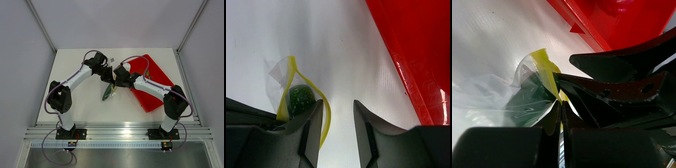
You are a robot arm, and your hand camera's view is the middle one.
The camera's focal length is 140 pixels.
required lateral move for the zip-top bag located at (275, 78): left
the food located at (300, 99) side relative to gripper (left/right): left
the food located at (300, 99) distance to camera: 14.4 cm
